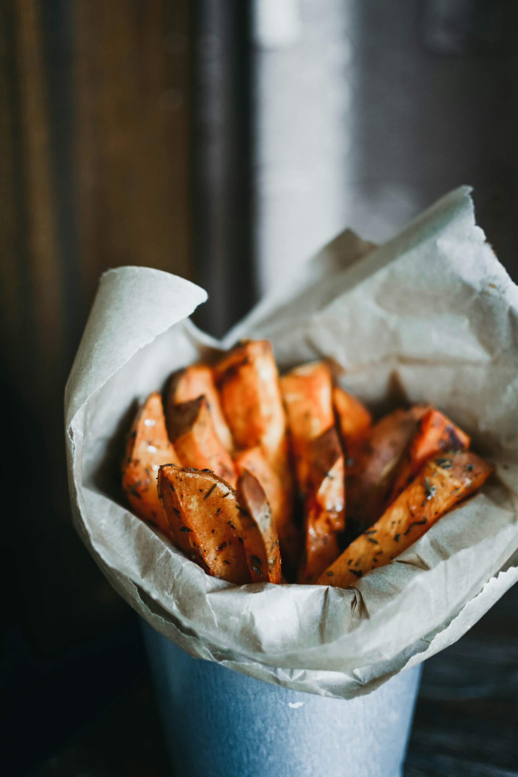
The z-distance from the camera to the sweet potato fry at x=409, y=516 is 22.0 cm.
